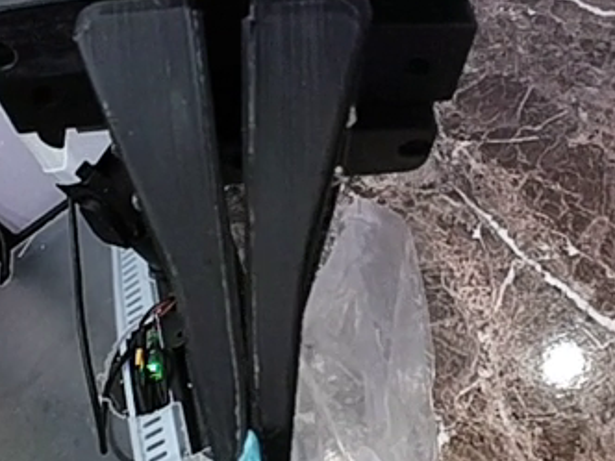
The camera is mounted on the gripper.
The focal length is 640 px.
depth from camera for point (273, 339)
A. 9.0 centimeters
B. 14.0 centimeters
A
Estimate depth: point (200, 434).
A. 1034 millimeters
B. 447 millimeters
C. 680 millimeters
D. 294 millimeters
B
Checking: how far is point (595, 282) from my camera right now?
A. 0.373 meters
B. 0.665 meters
A
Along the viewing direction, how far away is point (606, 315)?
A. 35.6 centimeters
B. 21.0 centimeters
A
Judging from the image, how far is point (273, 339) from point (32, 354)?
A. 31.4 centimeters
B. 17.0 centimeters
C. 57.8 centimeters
C
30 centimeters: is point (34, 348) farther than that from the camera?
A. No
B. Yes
B
